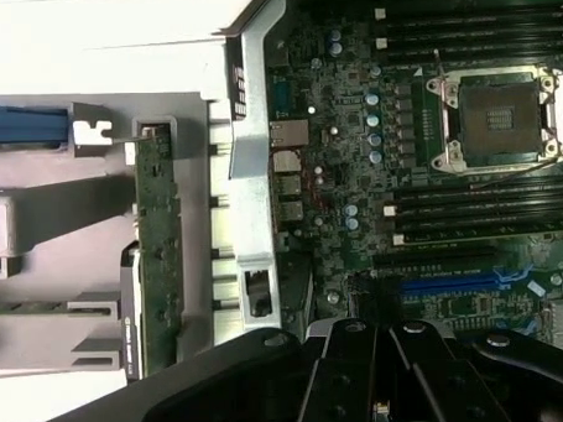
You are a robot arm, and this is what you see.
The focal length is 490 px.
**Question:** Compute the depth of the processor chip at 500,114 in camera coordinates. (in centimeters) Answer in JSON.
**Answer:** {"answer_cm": 35.0}

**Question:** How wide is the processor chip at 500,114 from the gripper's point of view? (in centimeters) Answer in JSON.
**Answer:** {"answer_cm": 5.7}

